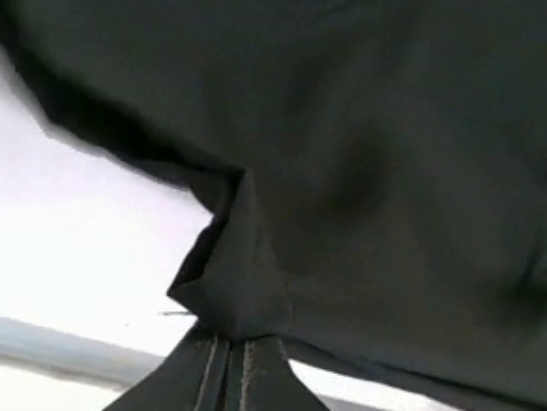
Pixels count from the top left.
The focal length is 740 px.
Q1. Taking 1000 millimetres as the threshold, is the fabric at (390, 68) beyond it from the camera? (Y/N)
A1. N

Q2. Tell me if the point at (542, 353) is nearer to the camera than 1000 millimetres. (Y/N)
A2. Y

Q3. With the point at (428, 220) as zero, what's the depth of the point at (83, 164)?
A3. About -71 millimetres

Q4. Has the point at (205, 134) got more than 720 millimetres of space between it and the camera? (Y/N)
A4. N

